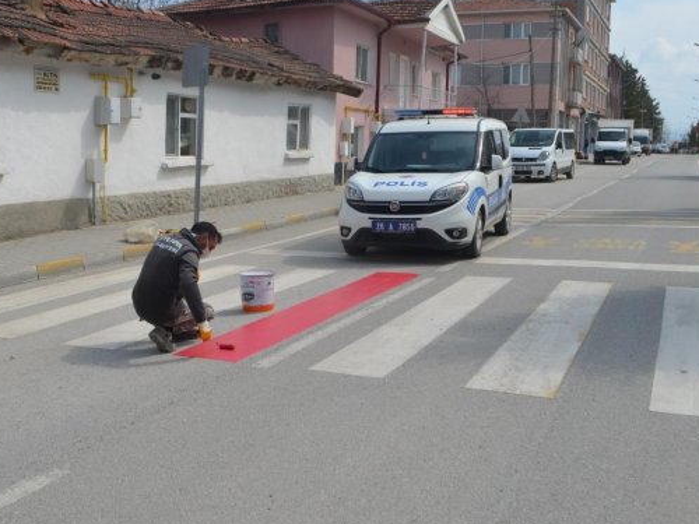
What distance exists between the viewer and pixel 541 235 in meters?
14.7

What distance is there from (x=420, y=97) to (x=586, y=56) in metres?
47.5

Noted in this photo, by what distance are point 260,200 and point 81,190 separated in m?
6.47

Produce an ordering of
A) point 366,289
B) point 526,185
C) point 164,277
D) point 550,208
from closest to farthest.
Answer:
point 164,277, point 366,289, point 550,208, point 526,185

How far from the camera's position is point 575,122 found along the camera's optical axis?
76102 mm

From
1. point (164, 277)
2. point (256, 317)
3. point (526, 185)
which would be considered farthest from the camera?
point (526, 185)

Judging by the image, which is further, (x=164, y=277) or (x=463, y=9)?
(x=463, y=9)

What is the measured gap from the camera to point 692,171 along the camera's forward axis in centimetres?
4341

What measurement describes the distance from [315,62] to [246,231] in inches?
496

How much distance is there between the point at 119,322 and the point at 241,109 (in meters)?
12.3

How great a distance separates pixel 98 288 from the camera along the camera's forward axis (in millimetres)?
9638

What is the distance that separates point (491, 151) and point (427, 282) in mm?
3963

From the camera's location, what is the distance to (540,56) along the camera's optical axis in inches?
2475

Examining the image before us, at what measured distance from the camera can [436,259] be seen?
11.8m

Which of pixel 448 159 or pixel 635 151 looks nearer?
pixel 448 159

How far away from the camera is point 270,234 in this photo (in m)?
15.3

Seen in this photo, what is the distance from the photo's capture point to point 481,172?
1225cm

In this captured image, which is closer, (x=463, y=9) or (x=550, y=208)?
(x=550, y=208)

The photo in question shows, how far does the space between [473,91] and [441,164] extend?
52.8 meters

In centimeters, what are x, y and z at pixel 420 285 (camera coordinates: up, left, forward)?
(-27, -81, 969)

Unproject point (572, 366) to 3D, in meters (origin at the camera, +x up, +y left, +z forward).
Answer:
(-0.77, -1.65, 6.25)

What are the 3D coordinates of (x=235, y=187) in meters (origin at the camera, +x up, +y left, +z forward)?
(1.71, 2.63, 19.16)

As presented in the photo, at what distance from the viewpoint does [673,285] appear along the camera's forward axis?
980 cm
